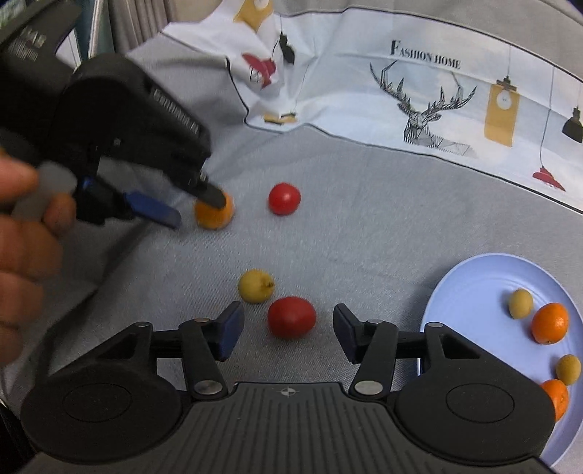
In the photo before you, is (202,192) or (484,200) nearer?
(202,192)

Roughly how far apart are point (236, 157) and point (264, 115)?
0.418 feet

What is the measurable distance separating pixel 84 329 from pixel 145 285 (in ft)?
0.27

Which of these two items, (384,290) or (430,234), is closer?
(384,290)

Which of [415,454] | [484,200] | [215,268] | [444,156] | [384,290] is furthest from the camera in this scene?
[444,156]

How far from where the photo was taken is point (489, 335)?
172 millimetres

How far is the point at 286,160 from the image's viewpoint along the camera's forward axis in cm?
33.0

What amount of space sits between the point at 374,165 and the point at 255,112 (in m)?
0.21

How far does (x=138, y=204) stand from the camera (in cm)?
17.9

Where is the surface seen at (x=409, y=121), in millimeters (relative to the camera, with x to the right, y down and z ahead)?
(203, -208, 398)

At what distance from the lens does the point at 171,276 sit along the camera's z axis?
235 mm

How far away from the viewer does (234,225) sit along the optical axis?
0.27 meters

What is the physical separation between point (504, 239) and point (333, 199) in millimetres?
203

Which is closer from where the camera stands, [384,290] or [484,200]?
[384,290]

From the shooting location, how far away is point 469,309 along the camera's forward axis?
0.19 metres

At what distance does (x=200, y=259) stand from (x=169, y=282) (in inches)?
1.43

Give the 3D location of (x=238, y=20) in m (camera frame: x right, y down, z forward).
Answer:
(-0.085, -0.373, 0.334)

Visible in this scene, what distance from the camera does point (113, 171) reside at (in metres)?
0.21

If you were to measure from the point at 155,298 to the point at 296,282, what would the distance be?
0.418ft

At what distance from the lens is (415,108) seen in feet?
1.32

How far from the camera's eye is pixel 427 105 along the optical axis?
39.4cm

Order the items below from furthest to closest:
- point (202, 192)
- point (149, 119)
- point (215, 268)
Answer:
point (215, 268) → point (202, 192) → point (149, 119)

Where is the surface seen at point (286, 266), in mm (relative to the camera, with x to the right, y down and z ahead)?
(-3, 19, 237)
